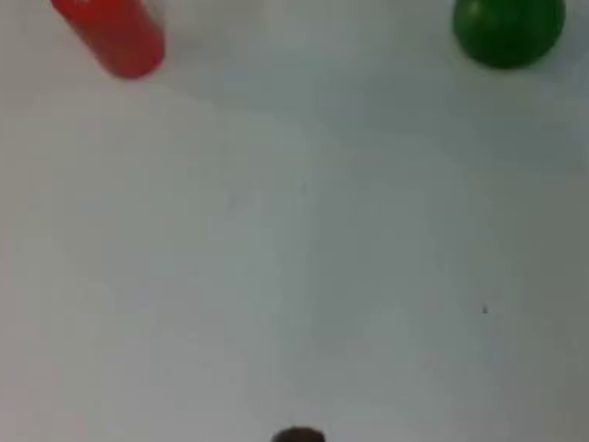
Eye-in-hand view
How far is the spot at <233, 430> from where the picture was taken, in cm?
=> 36.6
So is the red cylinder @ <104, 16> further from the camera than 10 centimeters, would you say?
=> Yes
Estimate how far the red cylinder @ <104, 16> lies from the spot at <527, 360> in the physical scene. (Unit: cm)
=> 20.6
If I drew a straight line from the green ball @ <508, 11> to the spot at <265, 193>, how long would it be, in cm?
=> 12.1
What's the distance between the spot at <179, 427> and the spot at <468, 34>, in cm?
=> 19.3
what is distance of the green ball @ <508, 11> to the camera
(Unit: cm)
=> 35.8
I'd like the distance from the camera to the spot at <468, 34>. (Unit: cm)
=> 37.0
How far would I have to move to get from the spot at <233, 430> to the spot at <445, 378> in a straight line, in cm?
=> 8.6
